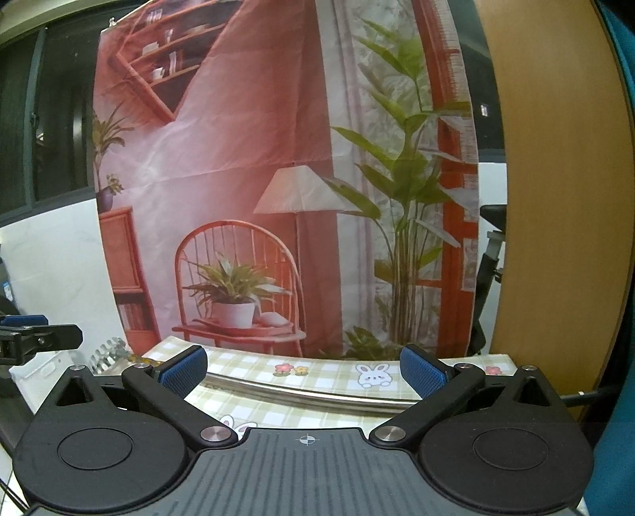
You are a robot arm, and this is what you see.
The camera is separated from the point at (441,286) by 745 mm.
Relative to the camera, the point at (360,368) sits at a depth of 621 mm.
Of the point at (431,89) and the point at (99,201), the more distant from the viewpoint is the point at (99,201).
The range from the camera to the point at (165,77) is 698 mm.
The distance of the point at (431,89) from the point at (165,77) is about 782 mm.
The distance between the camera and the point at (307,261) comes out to 801 mm.
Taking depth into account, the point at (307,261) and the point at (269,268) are 112 mm apart.
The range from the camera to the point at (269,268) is 828 mm.
